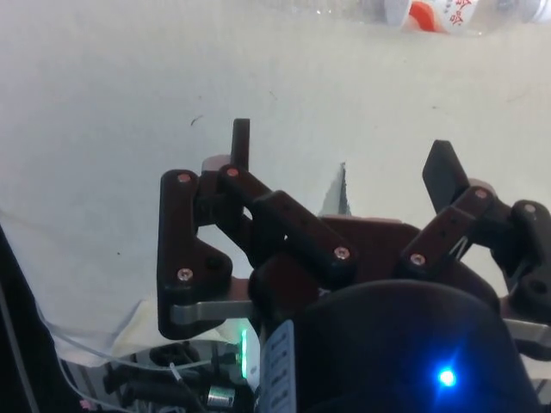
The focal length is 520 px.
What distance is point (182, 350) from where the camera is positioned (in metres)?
0.737

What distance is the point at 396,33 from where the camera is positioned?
1.468 feet

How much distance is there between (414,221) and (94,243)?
0.368 meters

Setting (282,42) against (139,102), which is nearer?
(282,42)

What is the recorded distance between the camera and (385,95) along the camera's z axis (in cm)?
48.6

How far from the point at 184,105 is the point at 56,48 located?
0.116m

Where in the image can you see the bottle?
[430,9]

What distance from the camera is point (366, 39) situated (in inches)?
17.70

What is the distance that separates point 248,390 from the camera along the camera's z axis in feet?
2.557

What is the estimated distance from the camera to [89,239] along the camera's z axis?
606 mm

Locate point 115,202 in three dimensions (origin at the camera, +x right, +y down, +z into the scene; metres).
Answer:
(-0.175, -0.014, 0.568)

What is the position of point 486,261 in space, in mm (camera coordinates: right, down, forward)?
(253, 56, 636)

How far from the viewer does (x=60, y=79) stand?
469 mm

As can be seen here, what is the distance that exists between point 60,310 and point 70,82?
1.122 ft

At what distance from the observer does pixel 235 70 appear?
468mm

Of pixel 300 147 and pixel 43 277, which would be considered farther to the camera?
pixel 43 277

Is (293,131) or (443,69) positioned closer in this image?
(443,69)

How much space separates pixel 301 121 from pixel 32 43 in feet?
0.800
